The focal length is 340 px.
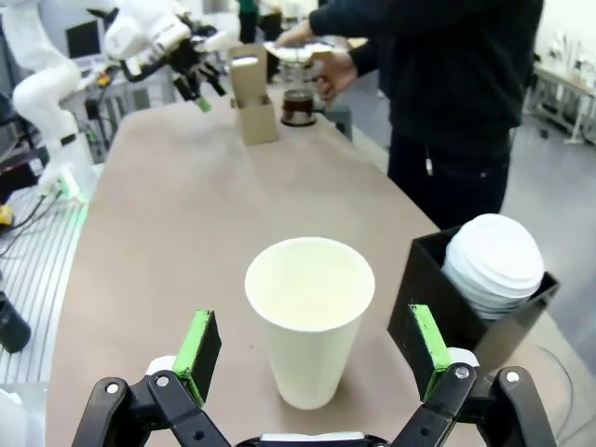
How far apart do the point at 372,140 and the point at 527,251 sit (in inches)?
113.92

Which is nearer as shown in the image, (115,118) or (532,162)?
(115,118)

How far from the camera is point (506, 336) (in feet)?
0.815

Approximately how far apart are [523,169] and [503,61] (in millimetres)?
2775

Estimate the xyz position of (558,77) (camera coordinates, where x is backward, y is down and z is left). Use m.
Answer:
(-3.041, -1.928, -3.266)

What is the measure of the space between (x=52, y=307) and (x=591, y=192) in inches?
150.45

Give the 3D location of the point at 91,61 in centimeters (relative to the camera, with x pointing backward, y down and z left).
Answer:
(-250.3, -159.5, 194.5)

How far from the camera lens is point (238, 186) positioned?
63.6cm

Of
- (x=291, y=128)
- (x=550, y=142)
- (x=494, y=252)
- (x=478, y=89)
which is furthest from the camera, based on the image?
(x=550, y=142)

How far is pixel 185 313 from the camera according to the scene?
1.319 ft

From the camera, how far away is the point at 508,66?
1.546 ft

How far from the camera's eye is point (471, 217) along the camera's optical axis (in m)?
0.658

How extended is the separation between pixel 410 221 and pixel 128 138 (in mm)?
778

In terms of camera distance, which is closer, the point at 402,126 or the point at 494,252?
the point at 494,252

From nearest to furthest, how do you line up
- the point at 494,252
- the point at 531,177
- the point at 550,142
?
the point at 494,252 → the point at 531,177 → the point at 550,142

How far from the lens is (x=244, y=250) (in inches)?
19.47

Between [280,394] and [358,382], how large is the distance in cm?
8.2

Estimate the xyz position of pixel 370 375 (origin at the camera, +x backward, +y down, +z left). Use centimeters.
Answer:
(-33.5, 15.4, -7.7)

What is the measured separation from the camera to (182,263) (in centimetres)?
47.5

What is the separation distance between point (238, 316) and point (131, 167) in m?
0.511

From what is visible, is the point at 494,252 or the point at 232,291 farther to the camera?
the point at 232,291

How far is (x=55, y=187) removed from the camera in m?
0.828

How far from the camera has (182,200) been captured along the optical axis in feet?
1.967
